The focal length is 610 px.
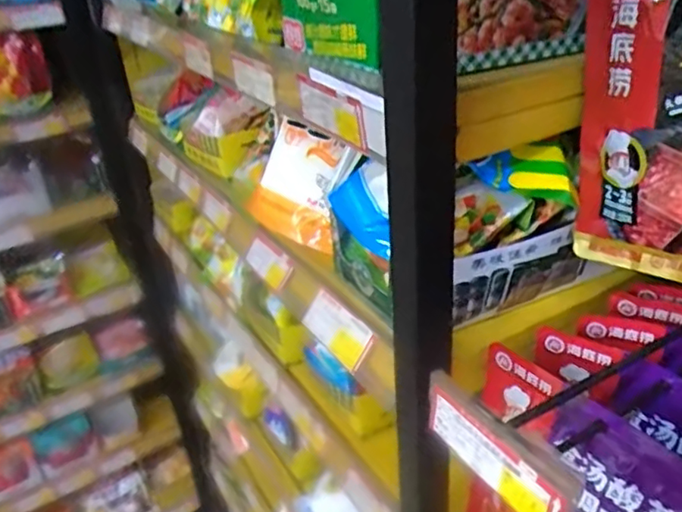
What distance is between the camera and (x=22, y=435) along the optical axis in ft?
4.636

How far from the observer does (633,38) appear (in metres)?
0.362

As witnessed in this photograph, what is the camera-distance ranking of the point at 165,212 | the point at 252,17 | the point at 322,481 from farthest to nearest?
the point at 165,212
the point at 322,481
the point at 252,17

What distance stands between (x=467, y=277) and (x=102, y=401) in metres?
1.302

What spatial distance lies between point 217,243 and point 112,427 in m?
0.810

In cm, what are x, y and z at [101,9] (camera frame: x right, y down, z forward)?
(-44.7, -46.1, 113.3)

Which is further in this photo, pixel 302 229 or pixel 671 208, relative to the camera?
pixel 302 229

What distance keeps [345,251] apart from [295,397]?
28.2 cm

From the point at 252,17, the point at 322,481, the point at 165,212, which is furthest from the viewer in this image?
the point at 165,212

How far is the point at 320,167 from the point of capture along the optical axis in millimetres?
600

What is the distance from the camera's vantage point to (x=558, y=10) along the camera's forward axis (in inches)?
16.07

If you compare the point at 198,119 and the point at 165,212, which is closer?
the point at 198,119

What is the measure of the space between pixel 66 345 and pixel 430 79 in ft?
4.333

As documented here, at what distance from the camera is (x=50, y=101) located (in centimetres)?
125.4

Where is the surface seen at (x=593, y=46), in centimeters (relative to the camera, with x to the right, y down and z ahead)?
(16.1, -13.4, 38.8)

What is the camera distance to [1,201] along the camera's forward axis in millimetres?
1370

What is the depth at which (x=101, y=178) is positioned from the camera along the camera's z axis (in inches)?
54.95

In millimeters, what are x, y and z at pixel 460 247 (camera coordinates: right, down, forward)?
(89, -7, 454)

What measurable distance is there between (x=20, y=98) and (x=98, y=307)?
49.9 centimetres

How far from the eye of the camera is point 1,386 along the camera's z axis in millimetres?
1339

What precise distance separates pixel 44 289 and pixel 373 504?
3.362ft

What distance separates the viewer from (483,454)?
332 mm

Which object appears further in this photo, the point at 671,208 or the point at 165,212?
the point at 165,212
